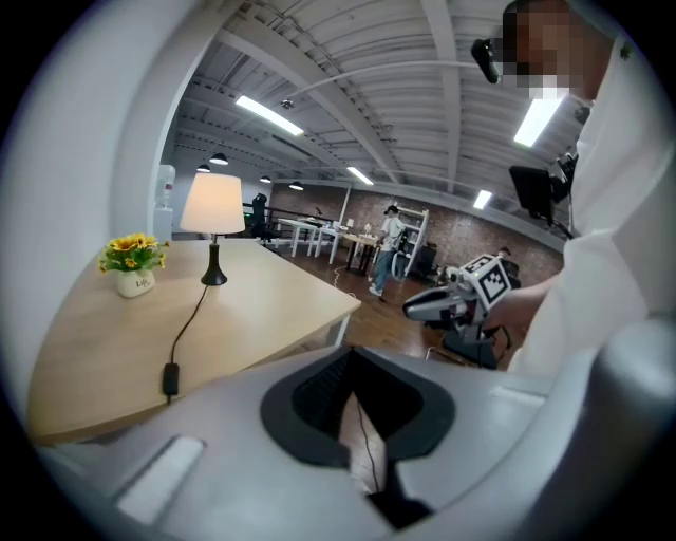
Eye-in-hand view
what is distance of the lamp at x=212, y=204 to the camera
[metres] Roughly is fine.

0.4

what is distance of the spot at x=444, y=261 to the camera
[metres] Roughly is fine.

4.3

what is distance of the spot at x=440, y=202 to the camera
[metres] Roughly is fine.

4.1

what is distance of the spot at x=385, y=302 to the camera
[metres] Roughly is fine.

2.5

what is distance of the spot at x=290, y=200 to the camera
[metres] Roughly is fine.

5.0

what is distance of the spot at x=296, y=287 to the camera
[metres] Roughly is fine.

0.6

